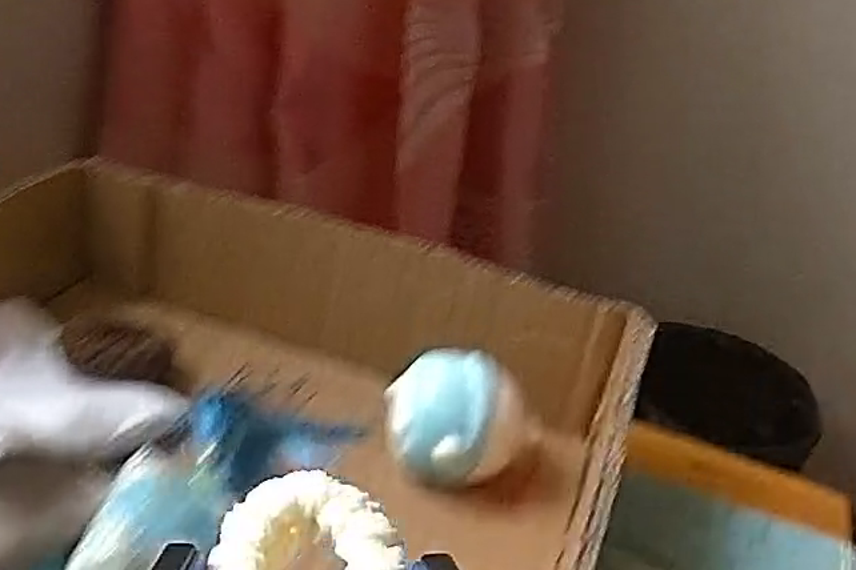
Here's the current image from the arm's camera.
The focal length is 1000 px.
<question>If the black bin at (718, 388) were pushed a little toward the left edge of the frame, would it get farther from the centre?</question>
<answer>No.</answer>
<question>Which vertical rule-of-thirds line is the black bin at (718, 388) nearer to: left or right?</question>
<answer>Right.</answer>
